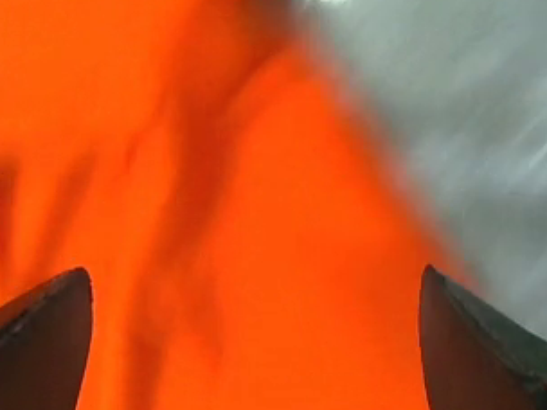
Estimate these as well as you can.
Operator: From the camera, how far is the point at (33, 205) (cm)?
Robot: 24.3 cm
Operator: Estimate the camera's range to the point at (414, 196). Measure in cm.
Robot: 20.2 cm
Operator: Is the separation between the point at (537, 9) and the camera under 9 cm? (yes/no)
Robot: no
